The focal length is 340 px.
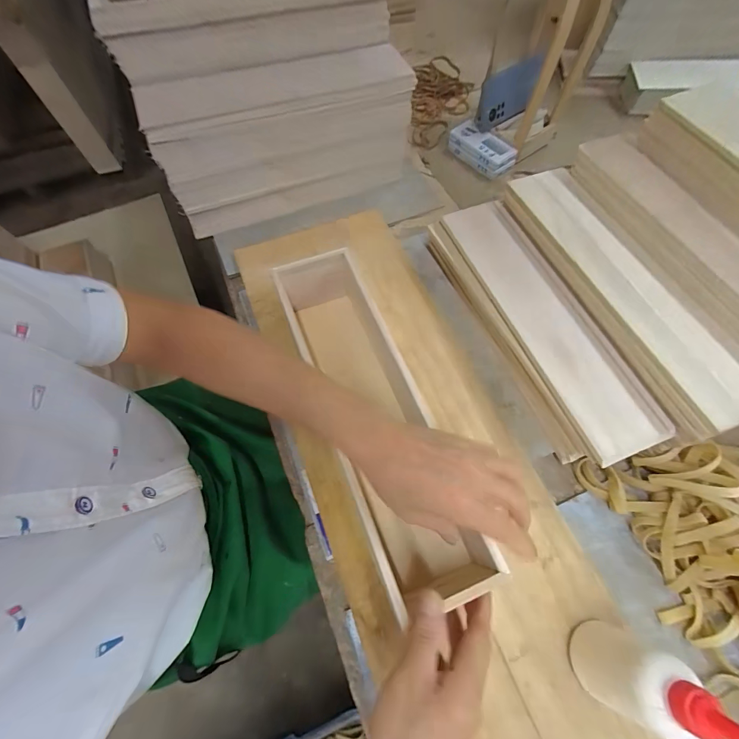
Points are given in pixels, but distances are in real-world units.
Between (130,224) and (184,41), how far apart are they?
644 mm

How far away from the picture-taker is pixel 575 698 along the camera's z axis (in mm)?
320

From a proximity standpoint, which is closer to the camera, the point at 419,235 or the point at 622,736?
the point at 622,736

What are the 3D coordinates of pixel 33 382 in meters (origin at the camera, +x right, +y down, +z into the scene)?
(-0.217, 0.009, 0.217)

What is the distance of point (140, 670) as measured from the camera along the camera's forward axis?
208 mm

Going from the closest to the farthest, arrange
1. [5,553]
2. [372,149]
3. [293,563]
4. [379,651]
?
[5,553] < [379,651] < [293,563] < [372,149]

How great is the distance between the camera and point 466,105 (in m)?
0.723

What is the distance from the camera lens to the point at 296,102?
44.9 centimetres

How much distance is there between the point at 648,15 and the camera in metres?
0.626

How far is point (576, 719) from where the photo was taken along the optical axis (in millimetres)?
313

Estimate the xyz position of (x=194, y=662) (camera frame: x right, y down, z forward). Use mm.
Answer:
(-187, 314, 359)

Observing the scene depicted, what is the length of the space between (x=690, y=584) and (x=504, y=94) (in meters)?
0.769

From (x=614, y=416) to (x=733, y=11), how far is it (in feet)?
2.802

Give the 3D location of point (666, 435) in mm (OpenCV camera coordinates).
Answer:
(318, 71, 360)

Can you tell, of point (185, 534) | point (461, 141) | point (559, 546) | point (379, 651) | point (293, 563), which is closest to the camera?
point (185, 534)

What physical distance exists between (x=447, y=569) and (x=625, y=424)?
0.247 meters

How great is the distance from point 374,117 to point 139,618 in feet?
2.089

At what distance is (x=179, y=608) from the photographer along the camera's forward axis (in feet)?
1.067

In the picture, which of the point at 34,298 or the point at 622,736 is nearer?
the point at 34,298

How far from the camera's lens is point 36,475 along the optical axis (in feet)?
0.658

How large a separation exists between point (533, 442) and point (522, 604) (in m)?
0.173

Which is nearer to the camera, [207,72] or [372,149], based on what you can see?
[207,72]

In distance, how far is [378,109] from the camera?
50.2 centimetres
